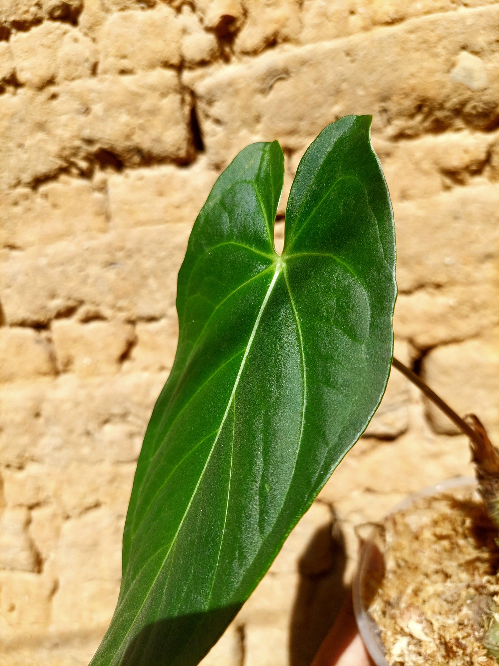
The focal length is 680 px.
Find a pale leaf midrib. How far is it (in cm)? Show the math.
Pixel: (210, 453)
Edges: (117, 653), (279, 264)
Size in the image = √((279 - 117)² + (653 - 264)²) = 421 px
Physical size ≈ 14.5 cm
Depth = focal length × physical size / size in the image = 680 × 14.5 / 421 = 23.4 cm
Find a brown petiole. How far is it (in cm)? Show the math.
Pixel: (439, 403)
Edges: (393, 358), (482, 444)
Size in the image = √((482 - 393)² + (444 - 358)²) = 124 px
Physical size ≈ 4.6 cm
Depth = focal length × physical size / size in the image = 680 × 4.6 / 124 = 25.2 cm
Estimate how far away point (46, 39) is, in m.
0.337
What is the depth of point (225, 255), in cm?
25.7
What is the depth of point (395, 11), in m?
0.311
